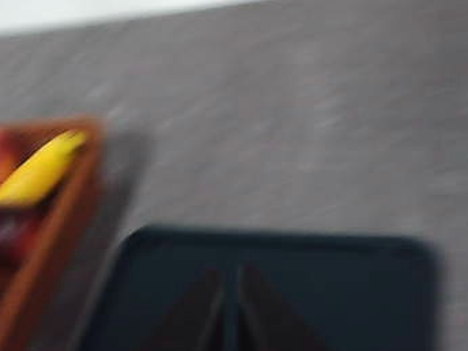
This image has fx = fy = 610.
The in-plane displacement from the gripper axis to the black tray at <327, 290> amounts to 2.9 inches right and 7.7 inches down.
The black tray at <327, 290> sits 13.6 inches from the gripper's fingertips.
